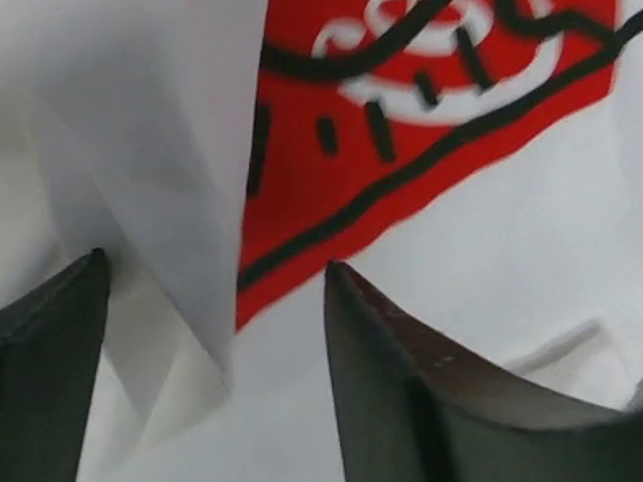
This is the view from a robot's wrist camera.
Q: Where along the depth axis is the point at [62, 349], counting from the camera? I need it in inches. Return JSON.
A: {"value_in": 4.3}
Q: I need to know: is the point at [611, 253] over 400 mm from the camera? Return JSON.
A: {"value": false}
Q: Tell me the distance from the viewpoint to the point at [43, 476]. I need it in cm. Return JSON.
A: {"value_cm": 10.1}
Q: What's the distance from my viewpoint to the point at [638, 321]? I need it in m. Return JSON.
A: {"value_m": 0.273}
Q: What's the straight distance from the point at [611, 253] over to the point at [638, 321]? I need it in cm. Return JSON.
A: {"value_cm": 4.3}
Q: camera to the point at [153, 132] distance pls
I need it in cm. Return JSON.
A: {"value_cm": 14.9}
